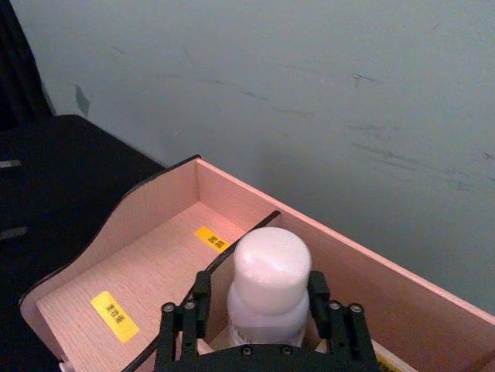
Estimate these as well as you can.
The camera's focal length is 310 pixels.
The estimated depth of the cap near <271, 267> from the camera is 13.2 centimetres.
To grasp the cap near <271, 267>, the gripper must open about 3.6 centimetres.
